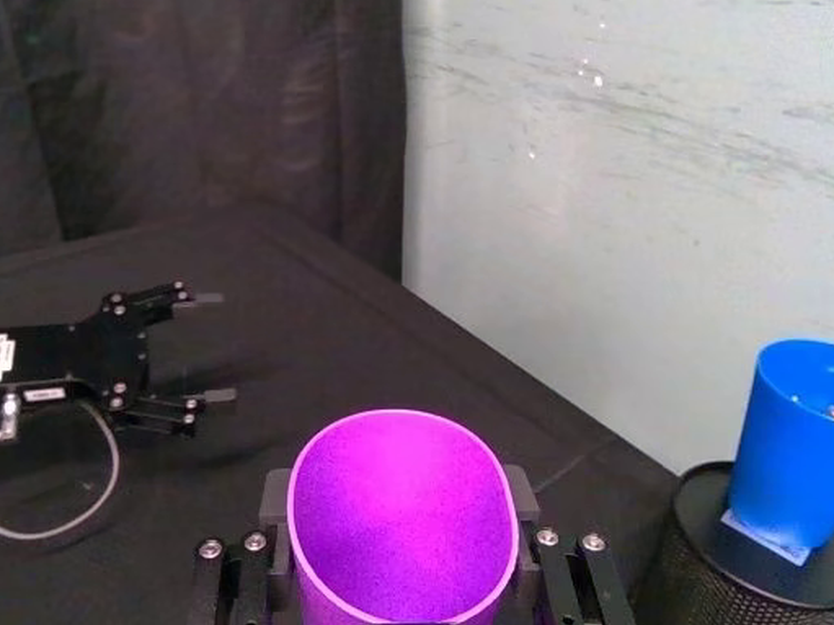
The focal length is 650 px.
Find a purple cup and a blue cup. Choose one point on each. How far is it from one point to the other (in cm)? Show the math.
Purple cup: pixel (402, 514), depth ≈ 16.6 cm
Blue cup: pixel (800, 477), depth ≈ 27.1 cm
Gap in the image plane ≈ 18.0 cm
Depth gap = 27.1 − 16.6 = 10.5 cm
Total distance = √(gap in the image plane² + depth gap²) = √(18.0² + 10.5²) = 20.8 cm
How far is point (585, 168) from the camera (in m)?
0.786
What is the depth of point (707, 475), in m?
0.333
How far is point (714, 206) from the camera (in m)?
0.656
